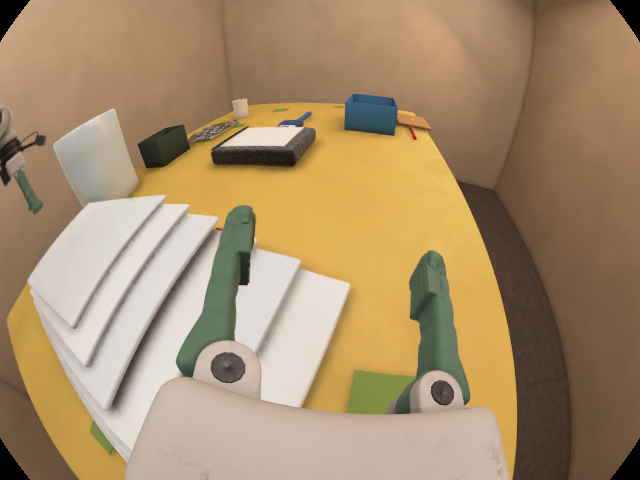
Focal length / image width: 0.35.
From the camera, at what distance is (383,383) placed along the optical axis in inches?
9.02

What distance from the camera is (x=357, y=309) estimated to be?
0.310 m

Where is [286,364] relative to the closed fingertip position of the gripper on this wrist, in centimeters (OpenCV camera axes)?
(-5.1, 14.3, 10.4)

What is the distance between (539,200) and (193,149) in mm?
2373

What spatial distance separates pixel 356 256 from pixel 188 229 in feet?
0.962

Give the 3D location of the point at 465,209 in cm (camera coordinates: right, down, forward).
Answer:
(36.6, -7.7, 48.7)

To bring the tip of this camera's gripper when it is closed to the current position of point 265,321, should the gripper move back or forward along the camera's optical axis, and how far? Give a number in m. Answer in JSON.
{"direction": "forward", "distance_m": 0.131}

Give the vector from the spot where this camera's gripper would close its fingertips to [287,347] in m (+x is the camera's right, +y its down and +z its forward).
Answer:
(-0.051, 0.127, 0.120)

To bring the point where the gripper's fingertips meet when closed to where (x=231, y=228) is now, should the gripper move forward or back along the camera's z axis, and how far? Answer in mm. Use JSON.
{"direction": "back", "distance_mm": 26}

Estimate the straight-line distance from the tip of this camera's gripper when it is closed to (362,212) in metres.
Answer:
0.352

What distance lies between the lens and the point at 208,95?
1678mm

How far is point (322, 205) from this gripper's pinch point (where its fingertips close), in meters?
0.365

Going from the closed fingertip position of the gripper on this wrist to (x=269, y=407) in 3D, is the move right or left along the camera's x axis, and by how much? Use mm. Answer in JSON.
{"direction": "left", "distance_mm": 21}

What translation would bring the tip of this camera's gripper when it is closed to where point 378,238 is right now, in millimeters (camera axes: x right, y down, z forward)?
(98, -7, 279)

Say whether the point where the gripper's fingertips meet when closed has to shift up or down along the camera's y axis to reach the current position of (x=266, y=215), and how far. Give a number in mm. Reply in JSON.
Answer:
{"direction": "up", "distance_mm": 56}

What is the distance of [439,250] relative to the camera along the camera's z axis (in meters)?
0.389

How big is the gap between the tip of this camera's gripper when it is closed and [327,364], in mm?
191

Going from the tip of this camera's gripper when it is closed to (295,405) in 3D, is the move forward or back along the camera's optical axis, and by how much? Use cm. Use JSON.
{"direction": "forward", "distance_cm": 6.8}

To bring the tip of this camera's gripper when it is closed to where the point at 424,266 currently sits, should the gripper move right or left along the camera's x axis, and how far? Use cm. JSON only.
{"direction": "right", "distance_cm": 4.9}

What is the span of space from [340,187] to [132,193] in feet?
2.325
